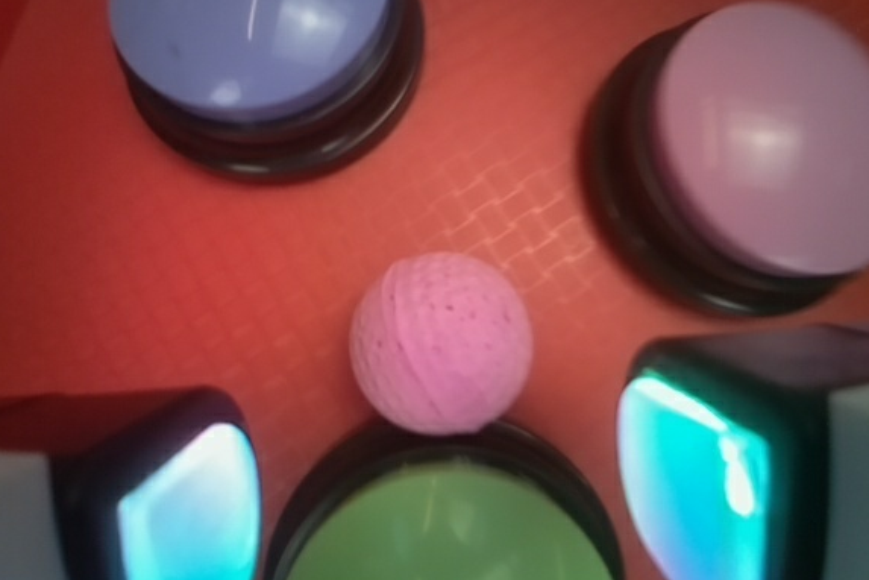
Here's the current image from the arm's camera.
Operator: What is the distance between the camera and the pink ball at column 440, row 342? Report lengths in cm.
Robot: 10.0 cm
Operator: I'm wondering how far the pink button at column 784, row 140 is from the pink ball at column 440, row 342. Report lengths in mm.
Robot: 91 mm
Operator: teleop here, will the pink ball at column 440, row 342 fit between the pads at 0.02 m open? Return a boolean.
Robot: false
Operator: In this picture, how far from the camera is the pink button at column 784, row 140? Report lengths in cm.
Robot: 11.1 cm
